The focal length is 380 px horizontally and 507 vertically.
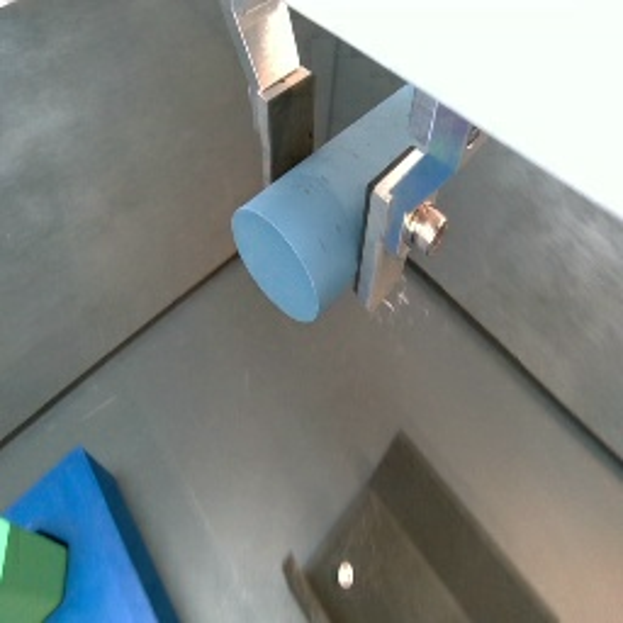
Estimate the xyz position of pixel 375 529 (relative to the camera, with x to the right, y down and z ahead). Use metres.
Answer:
(0.050, 0.113, 0.265)

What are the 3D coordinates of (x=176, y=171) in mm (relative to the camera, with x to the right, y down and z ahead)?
(-116, -97, 345)

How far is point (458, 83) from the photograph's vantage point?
0.240ft

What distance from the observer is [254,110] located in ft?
0.460

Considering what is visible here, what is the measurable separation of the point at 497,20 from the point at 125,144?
0.327 meters

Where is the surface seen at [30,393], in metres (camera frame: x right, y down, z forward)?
(-0.222, 0.048, 0.306)

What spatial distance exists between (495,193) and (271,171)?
0.844 feet

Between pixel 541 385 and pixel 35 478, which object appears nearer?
pixel 35 478

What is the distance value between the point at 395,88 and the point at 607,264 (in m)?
0.217

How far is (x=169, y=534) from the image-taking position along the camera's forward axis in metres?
0.273

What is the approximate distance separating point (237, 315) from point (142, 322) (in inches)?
3.33

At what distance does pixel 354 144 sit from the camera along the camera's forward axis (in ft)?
0.472

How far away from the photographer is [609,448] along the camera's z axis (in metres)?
0.285

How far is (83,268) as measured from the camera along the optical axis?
0.317 meters

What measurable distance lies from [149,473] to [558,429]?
32.2 cm

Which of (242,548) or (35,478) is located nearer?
(242,548)

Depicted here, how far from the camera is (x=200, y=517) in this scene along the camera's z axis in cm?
27.8

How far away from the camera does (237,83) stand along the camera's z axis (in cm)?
36.5

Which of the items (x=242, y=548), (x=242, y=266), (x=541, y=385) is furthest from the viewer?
(x=242, y=266)

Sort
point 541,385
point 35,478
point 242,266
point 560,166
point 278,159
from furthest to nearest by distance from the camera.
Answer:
1. point 242,266
2. point 541,385
3. point 35,478
4. point 278,159
5. point 560,166

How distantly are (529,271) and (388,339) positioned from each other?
4.81 inches

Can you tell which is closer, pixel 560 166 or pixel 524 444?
pixel 560 166

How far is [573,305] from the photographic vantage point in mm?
295
